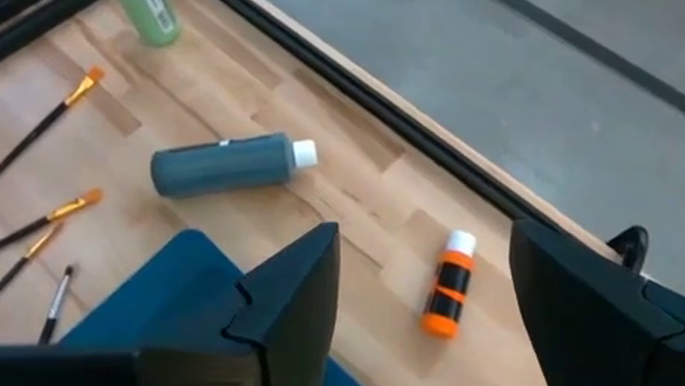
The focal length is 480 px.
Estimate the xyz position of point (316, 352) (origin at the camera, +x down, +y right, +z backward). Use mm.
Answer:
(27, -4, -86)

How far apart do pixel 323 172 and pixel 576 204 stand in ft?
3.713

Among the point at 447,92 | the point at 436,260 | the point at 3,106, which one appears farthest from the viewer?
the point at 447,92

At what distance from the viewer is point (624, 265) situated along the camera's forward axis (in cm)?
44.7

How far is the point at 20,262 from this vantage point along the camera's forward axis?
1.676 feet

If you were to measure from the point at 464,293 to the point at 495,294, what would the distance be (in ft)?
0.140

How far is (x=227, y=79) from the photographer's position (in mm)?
593

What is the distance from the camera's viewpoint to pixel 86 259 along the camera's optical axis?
51.2 centimetres

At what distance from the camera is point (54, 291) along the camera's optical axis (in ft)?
1.643

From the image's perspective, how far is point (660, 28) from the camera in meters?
1.654

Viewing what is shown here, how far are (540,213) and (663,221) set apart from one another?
1156 millimetres

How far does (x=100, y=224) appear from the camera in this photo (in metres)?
0.526

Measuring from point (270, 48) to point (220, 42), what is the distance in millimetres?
65

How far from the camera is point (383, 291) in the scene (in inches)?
18.90

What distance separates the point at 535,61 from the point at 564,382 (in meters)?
1.742

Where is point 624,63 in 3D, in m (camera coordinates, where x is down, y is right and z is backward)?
(-0.462, 1.007, -1.601)

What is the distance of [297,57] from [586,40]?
4.801 ft

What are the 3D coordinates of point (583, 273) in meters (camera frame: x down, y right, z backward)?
(0.013, 0.039, -0.076)

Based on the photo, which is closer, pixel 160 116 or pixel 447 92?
pixel 160 116

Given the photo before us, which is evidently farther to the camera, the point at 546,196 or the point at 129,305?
the point at 546,196

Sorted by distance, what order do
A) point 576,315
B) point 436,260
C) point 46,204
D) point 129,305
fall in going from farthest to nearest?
point 46,204, point 436,260, point 129,305, point 576,315

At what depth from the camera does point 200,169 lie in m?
0.495
